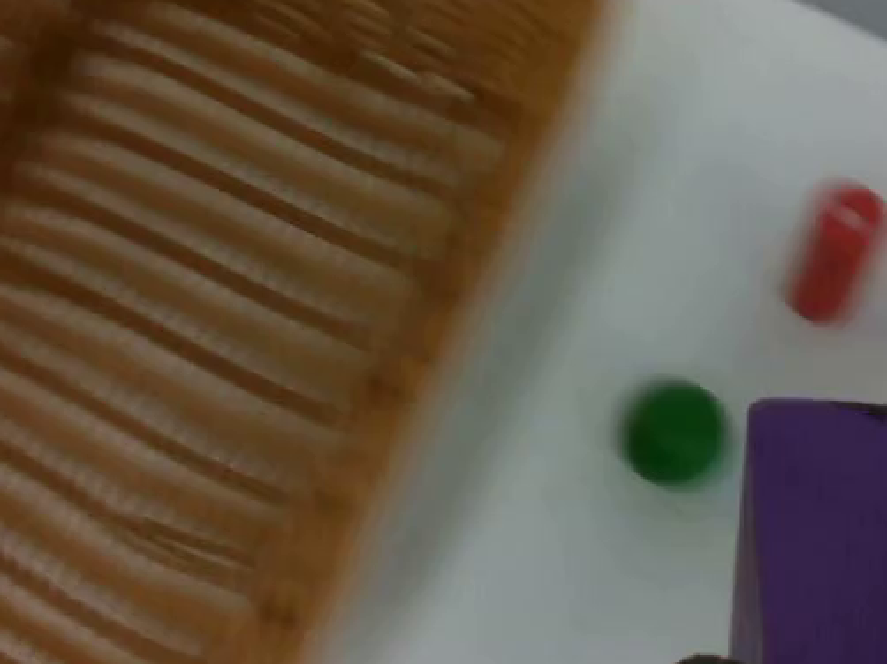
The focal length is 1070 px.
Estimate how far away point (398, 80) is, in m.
0.497
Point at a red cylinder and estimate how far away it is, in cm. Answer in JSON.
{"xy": [836, 251], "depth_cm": 43.2}
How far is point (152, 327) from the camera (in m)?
0.476
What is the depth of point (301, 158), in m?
0.490
